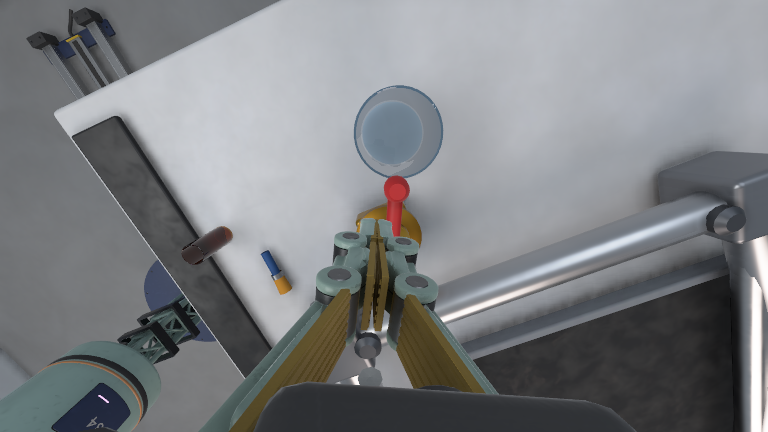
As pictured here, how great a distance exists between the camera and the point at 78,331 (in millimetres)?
1605

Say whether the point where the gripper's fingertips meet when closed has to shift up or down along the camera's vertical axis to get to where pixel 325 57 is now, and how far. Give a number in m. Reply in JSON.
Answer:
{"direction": "up", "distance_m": 0.280}

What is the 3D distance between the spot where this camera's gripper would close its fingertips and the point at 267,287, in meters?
0.44

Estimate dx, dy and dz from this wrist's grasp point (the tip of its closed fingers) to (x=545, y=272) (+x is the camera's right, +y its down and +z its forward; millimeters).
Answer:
(265, 66, 231)

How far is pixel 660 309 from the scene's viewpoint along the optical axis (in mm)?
580

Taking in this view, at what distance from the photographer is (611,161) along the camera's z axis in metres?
0.50

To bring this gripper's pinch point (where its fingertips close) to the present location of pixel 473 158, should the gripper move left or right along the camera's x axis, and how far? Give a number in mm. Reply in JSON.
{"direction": "right", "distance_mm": 169}

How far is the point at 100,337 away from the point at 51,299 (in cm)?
32.6

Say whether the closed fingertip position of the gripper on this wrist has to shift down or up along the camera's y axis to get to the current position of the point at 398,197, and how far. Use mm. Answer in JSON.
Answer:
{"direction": "up", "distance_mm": 46}

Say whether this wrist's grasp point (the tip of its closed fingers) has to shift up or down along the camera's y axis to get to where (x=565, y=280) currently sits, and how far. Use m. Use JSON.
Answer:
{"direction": "down", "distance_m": 0.080}

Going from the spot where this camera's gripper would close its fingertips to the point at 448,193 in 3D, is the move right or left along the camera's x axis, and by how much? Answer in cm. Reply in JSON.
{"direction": "right", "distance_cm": 12.8}

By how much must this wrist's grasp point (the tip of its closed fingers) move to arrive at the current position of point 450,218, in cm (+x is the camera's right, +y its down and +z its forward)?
(13.5, -1.9, 32.2)

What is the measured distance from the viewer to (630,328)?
593 mm

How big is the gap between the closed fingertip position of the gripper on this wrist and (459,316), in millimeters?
317

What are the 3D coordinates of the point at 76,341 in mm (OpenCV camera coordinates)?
(-1831, 747, 1624)

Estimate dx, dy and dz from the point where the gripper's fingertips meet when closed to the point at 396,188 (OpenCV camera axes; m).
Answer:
(0.022, -0.056, 0.119)

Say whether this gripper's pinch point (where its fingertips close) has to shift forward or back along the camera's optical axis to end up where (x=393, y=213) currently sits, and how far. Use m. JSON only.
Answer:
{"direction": "forward", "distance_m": 0.145}

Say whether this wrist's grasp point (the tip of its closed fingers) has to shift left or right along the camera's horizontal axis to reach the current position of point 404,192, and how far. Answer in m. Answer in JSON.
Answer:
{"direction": "right", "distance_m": 0.032}

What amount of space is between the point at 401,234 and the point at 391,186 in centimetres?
10.9
